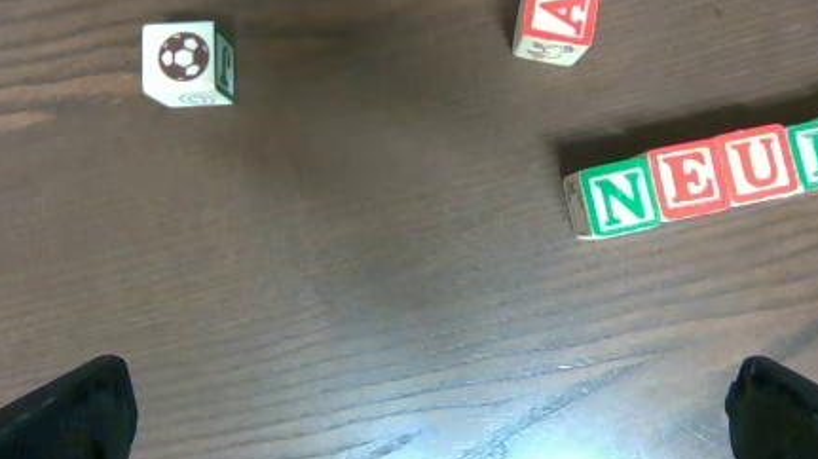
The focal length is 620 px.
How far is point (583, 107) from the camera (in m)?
0.288
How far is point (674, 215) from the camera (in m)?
0.254
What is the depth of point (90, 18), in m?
0.289
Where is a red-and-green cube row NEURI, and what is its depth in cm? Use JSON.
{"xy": [744, 169], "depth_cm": 25.6}
